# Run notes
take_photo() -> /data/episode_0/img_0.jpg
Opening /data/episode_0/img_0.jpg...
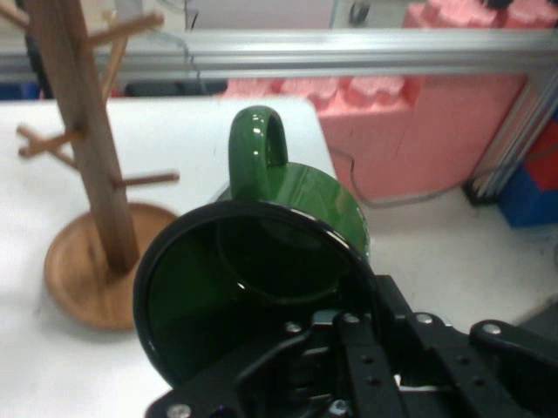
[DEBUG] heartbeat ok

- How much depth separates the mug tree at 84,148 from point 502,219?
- Approximately 3.4ft
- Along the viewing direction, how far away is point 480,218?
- Approximately 4.7ft
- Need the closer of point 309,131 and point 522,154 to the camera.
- Point 309,131
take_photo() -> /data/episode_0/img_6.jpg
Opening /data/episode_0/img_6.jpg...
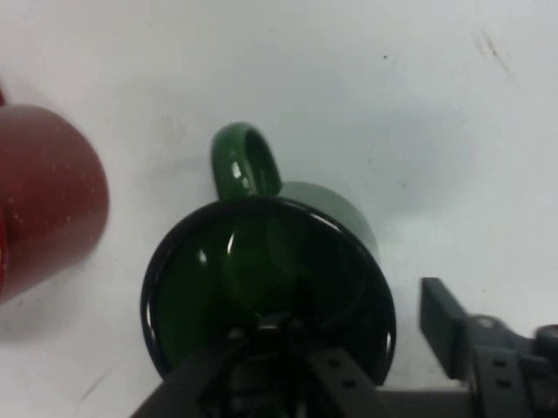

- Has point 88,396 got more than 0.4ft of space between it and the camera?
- Yes
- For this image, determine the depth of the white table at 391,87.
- Approximately 0.8ft
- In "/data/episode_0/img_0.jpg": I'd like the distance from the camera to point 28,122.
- Approximately 2.2ft
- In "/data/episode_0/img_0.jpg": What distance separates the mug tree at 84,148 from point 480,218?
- Approximately 4.1ft
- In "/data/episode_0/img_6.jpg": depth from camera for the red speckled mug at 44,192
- Approximately 0.8ft
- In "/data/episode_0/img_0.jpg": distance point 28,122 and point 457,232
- Approximately 3.5ft
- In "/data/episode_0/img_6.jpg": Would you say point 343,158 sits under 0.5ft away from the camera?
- No
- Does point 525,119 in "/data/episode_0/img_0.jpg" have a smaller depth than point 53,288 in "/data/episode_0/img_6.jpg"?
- No
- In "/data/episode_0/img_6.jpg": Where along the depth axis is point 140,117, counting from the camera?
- Approximately 0.9ft
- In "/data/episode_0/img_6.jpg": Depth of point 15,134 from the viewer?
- Approximately 0.8ft
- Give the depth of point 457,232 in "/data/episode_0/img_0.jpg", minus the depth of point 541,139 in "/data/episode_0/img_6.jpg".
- 3.8ft
